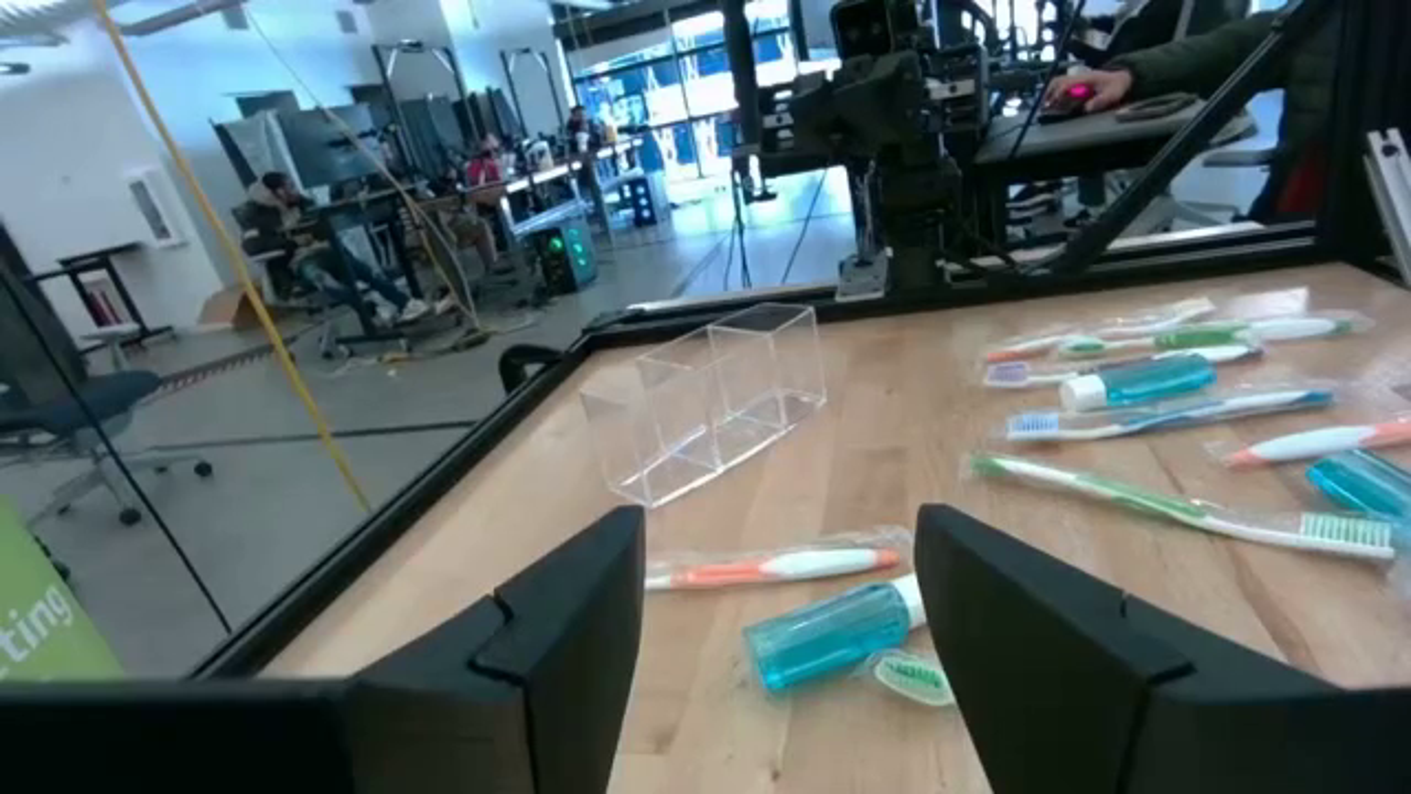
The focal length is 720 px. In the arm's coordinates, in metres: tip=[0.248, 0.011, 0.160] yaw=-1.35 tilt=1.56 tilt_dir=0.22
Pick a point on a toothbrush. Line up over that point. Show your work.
Toothbrush: pixel (1326, 532)
Going straight down, the gripper lands: below the picture
Offset right in the picture: about 0.235 m
Offset up in the picture: about 0.175 m
Picture right, in the arm's axes = (cos(yaw), sin(yaw)) = (cos(-1.35), sin(-1.35)) = (0.219, -0.976)
Picture up, in the arm's axes = (-sin(yaw), cos(yaw)) = (0.976, 0.219)
Move = offset right * picture right + offset up * picture up = 0.235 * (0.219, -0.976) + 0.175 * (0.976, 0.219) = (0.222, -0.191) m
New position = tip + move = (0.248, 0.011) + (0.222, -0.191) = (0.470, -0.180) m
Distance to move = sqrt(0.222^2 + (-0.191)^2) = 0.293 m
Lined up before moving (within 0.02 m)? 0.293 >= 0.02, so no
